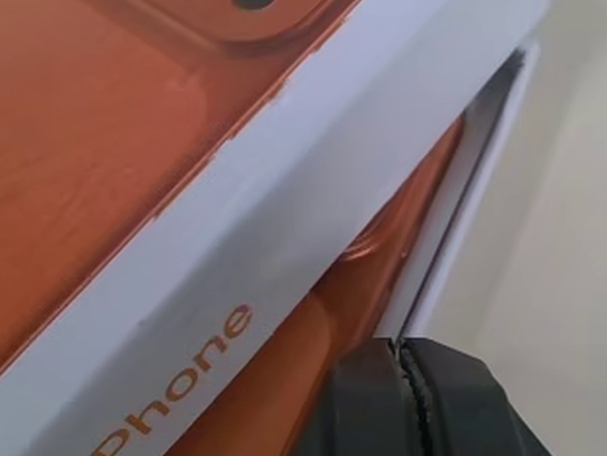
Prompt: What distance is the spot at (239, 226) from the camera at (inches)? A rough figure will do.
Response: ~4 inches.

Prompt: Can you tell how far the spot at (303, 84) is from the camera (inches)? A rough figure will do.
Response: ~4 inches.

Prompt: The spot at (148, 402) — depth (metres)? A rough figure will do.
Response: ~0.09 metres.

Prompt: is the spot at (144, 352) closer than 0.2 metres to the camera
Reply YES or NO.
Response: YES.

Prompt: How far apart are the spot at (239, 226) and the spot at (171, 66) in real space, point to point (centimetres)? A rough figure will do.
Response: ~3 centimetres.

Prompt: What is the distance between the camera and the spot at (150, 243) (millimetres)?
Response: ~90 millimetres.

